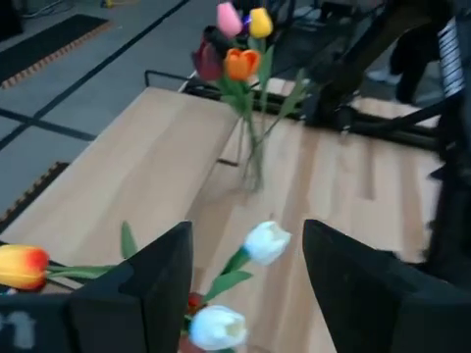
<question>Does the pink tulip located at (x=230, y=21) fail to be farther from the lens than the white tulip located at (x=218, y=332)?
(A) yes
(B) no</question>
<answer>(B) no</answer>
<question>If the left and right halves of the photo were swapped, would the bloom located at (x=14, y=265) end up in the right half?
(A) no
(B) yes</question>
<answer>(B) yes</answer>
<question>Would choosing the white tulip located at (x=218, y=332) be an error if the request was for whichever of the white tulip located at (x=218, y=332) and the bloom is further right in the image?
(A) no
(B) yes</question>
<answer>(A) no</answer>
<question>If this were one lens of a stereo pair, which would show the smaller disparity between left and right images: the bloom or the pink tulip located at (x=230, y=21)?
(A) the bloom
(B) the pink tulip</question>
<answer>(B) the pink tulip</answer>
